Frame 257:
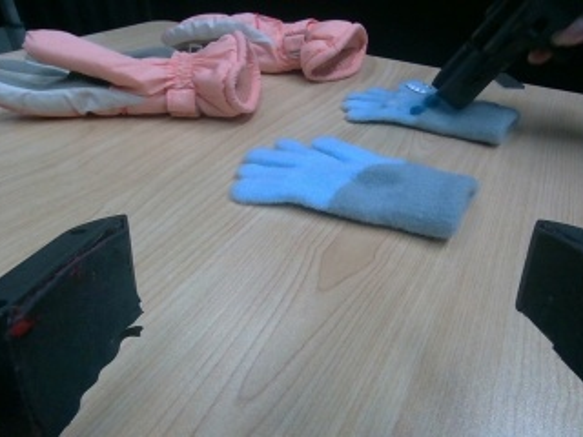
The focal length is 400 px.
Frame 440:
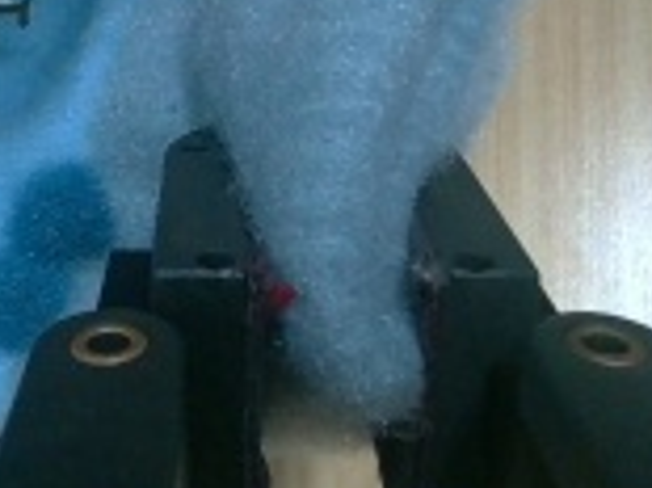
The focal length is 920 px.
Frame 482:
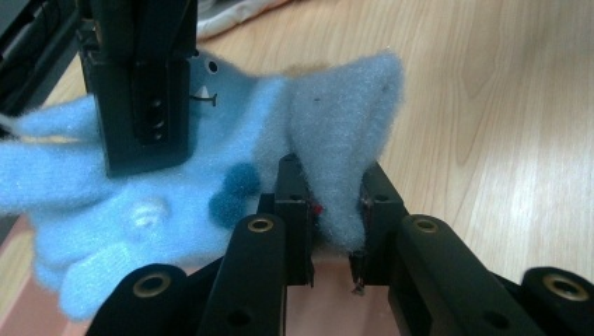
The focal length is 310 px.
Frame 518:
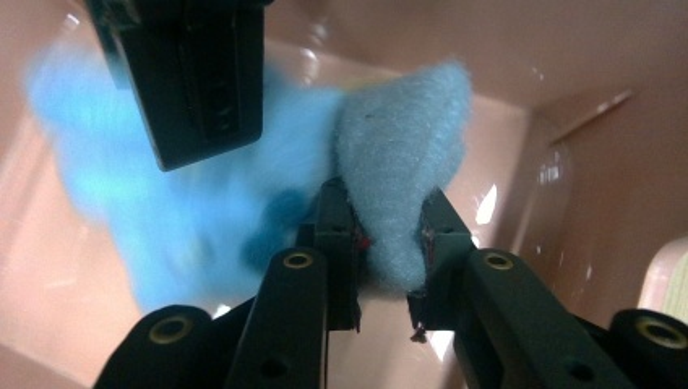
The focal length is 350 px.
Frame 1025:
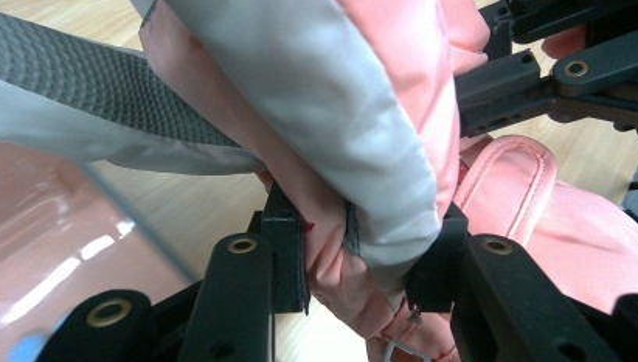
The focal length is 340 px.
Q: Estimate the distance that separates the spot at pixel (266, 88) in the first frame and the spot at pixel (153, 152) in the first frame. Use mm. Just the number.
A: 152
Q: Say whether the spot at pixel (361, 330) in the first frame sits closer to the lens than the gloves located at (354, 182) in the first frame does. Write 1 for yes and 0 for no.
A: 1
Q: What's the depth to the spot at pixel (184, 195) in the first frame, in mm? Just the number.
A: 229
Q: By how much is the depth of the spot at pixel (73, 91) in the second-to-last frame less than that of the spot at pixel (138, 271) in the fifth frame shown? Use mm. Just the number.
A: 72
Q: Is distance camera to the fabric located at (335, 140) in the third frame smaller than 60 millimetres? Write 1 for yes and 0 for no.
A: 0
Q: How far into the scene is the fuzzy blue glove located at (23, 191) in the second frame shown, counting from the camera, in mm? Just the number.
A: 119
